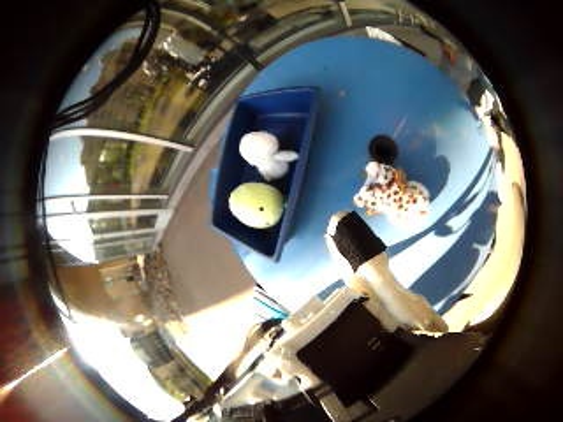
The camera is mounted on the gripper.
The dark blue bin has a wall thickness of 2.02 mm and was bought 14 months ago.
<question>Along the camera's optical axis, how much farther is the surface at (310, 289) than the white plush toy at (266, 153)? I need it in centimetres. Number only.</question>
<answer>7.6</answer>
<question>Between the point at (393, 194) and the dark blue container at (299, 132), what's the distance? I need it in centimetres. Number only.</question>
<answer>26.5</answer>
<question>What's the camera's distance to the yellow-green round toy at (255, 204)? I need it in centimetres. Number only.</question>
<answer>27.9</answer>
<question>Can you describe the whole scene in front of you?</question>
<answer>I'm looking through a round, wide-angle view at a sunlit blue table. A dark blue bin holding a white object and a yellow-green rounded object is on it, with a spotted toy and a small black round item off to the side. Large windows and a pale floor are visible around the table.</answer>
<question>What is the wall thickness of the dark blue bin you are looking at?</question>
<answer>2.02 mm</answer>
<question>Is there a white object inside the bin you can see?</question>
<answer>Yes, there is a white object in the bin.</answer>
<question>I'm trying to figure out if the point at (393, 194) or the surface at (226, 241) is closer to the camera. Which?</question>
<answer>point at (393, 194)</answer>
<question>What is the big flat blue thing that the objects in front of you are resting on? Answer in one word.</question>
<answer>Table</answer>
